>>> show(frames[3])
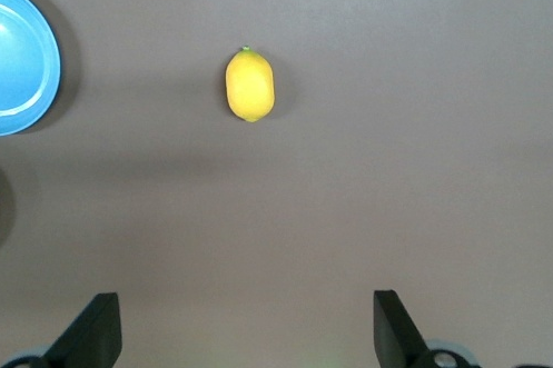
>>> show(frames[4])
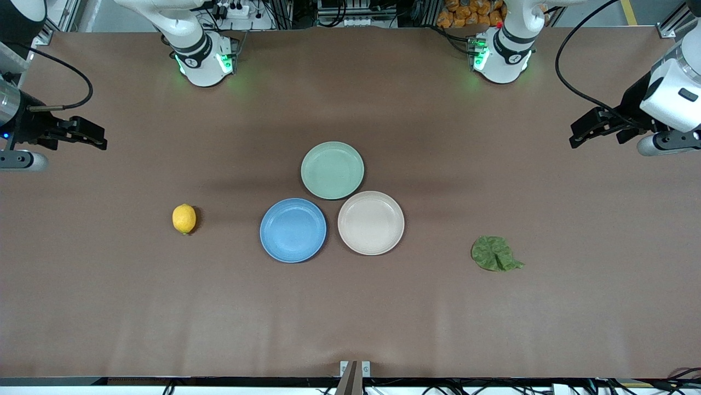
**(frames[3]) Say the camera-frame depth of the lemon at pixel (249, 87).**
Roughly 51.2 cm.

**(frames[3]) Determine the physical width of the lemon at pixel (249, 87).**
I'd estimate 6.0 cm.

